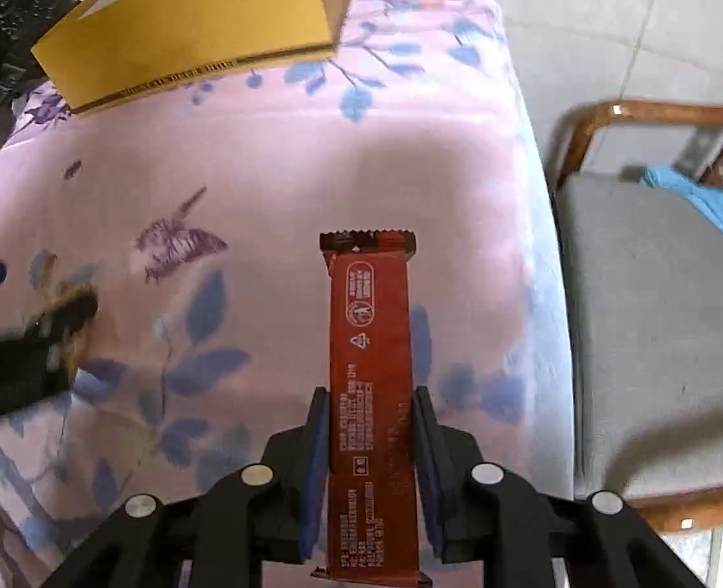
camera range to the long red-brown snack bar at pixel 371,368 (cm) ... 11.8
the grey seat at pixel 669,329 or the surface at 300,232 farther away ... grey seat at pixel 669,329
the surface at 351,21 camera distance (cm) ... 34.5
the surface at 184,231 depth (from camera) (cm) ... 24.6
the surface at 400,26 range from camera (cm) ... 32.7
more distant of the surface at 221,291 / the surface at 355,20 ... surface at 355,20
